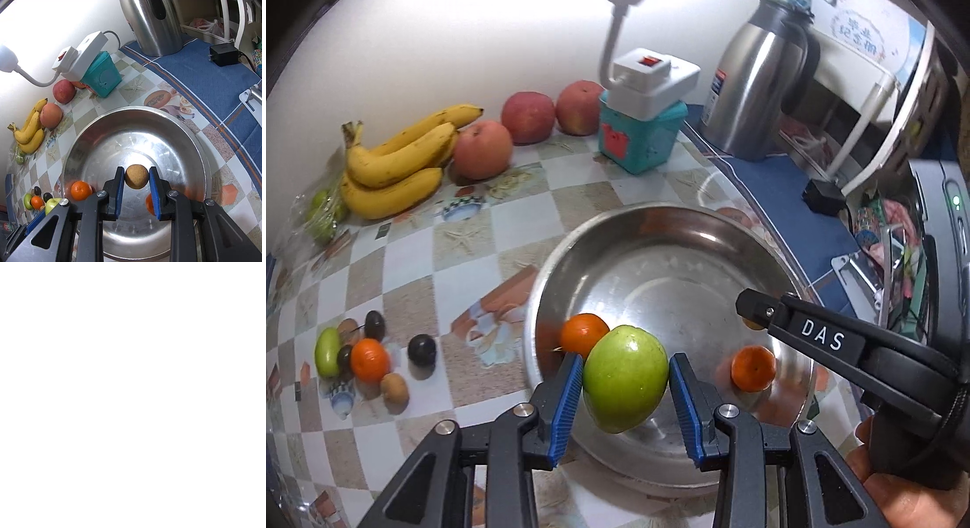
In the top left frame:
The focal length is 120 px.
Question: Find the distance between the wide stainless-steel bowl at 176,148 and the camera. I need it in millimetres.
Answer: 163 millimeters

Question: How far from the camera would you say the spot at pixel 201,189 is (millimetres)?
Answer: 113 millimeters

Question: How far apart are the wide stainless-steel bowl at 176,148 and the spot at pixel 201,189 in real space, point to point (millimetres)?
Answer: 68 millimeters

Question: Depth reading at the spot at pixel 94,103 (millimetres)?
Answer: 283 millimeters

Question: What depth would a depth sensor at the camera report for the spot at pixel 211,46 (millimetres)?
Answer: 184 millimeters

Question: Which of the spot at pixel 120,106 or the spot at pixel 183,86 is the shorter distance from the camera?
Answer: the spot at pixel 183,86

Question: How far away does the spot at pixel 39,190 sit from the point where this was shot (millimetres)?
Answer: 247 millimeters

